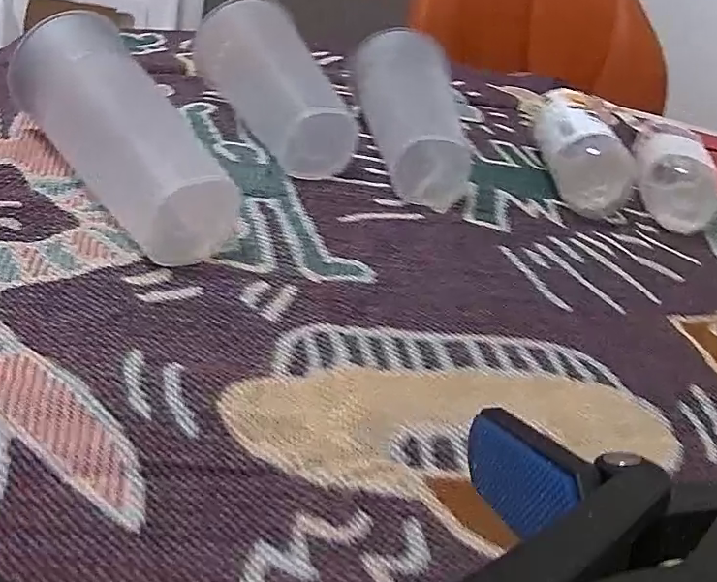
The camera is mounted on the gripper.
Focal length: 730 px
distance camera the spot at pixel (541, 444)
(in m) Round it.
0.12 m
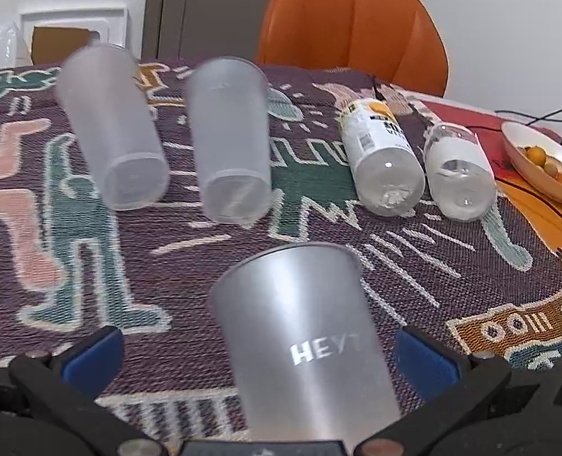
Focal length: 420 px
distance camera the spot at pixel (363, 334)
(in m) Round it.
0.17 m
